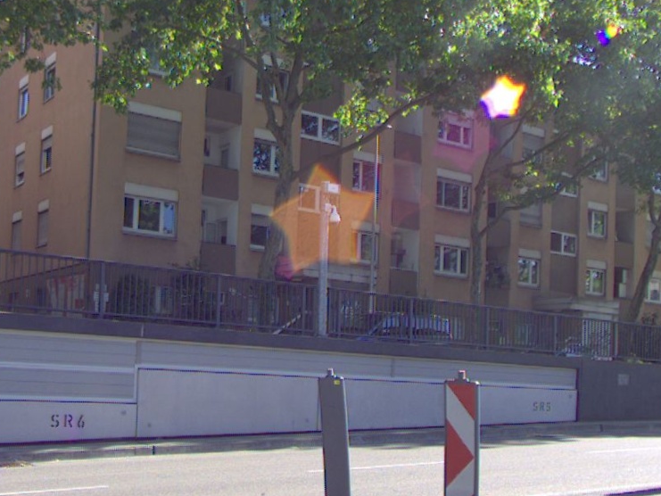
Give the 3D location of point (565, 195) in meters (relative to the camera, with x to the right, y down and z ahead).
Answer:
(11.05, -2.28, 45.50)

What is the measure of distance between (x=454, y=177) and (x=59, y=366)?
28767 mm

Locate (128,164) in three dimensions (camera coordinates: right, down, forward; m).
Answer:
(-7.02, -2.83, 30.22)

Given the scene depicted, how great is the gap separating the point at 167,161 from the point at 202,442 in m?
17.9

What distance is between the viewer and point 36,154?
111 feet

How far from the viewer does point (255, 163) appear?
3373 centimetres

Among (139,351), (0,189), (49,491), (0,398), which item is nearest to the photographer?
(49,491)

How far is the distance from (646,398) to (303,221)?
15.0 m

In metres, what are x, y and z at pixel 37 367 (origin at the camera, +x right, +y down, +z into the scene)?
(-4.73, 1.84, 13.57)

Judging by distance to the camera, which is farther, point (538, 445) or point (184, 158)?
point (184, 158)

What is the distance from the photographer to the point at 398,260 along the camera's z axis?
38.8 m

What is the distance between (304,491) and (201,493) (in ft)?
3.56

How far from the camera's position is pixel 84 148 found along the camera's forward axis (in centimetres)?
2995

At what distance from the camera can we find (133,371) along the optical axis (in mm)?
14697

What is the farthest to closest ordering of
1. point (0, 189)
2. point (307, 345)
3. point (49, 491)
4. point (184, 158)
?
point (0, 189) → point (184, 158) → point (307, 345) → point (49, 491)

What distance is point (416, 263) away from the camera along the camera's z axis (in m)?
38.6

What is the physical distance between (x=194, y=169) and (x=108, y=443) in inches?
761

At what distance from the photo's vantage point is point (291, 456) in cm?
1279

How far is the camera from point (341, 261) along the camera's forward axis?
3330cm

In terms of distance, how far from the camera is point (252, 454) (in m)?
13.0

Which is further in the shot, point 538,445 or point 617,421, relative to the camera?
point 617,421

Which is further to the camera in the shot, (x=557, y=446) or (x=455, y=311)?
(x=455, y=311)

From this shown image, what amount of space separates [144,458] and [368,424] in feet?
21.5
